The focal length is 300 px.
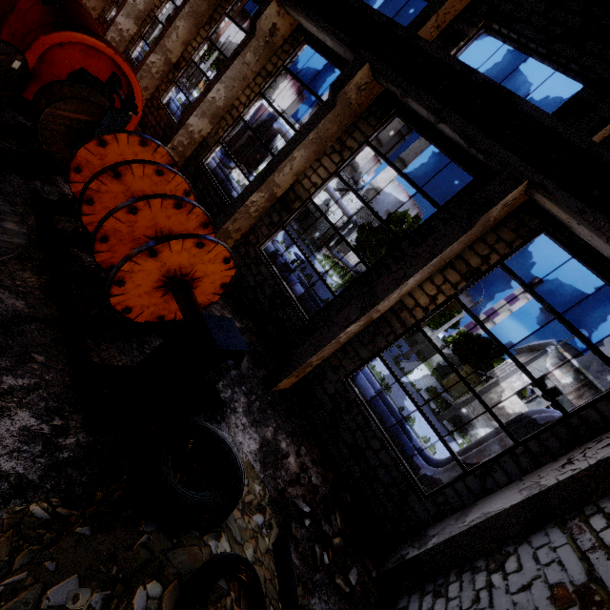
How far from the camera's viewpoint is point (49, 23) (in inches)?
262

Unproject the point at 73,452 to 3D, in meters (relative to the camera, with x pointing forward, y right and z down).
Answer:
(3.36, -2.55, 1.62)

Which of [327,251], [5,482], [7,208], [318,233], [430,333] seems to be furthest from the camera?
[430,333]

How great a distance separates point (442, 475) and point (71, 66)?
14239mm

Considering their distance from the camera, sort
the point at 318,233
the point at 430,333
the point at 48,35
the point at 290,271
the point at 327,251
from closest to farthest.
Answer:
the point at 48,35, the point at 290,271, the point at 318,233, the point at 327,251, the point at 430,333

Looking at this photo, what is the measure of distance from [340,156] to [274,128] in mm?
13647

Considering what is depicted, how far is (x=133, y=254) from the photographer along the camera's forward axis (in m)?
3.96

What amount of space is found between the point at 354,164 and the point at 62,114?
2256 inches

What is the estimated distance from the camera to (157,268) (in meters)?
4.37

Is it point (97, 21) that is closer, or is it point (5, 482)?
point (5, 482)

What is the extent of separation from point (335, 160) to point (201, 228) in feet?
15.3

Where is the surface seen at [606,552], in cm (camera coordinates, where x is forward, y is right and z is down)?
(353, 349, 286)

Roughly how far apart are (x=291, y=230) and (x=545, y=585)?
2849 centimetres

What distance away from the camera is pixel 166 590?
2.60m

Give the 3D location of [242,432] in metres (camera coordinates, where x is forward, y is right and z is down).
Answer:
(5.61, -1.15, 2.34)

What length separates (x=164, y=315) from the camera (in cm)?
527

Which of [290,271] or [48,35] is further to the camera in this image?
[290,271]

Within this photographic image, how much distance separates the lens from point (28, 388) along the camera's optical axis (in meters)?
3.42

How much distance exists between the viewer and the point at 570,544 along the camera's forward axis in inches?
156

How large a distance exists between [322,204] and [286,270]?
85.8ft

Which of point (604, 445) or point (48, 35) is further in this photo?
point (48, 35)

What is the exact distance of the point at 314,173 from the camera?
8.50m

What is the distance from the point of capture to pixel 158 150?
226 inches
